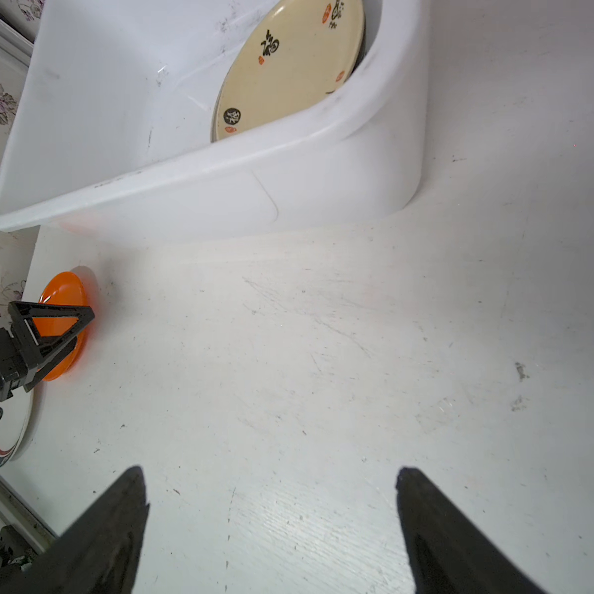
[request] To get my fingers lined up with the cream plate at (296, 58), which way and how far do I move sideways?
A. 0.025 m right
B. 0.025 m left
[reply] A
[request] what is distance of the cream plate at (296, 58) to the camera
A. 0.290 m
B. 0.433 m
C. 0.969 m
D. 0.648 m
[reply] A
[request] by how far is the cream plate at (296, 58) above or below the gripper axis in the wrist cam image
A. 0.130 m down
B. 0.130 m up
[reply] B
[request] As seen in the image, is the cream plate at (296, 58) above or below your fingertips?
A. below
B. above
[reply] B
